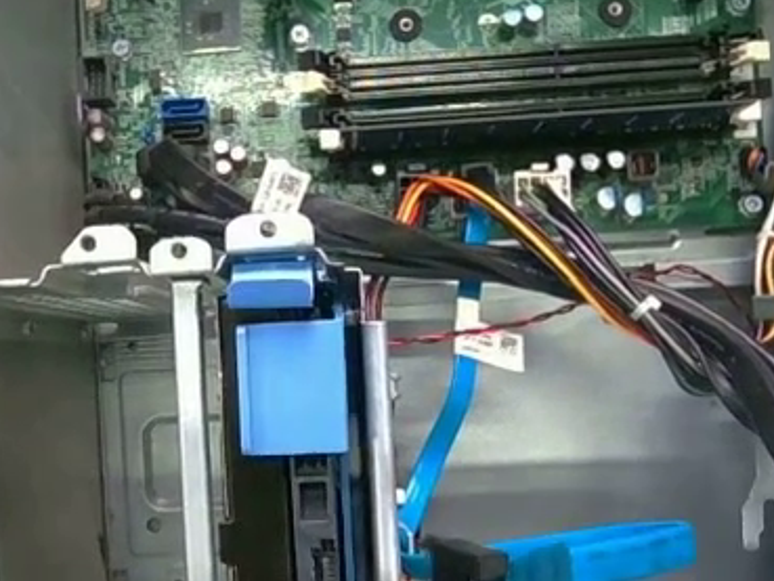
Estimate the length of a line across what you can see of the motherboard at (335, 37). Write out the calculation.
True size ~ 23.7 cm
Endpoints: (84, 37), (758, 37)
Size in the image = 758 - 84 = 674 px
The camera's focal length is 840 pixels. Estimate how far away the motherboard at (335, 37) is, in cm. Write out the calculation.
Depth = focal length * true size / size in the image = 840 * 23.7 / 674 = 29.5 cm
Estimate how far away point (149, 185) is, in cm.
28.1
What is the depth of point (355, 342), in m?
0.172
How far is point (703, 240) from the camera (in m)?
0.301
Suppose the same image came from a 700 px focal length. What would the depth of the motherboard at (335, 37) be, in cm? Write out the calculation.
Depth = focal length * true size / size in the image = 700 * 23.7 / 674 = 24.6 cm
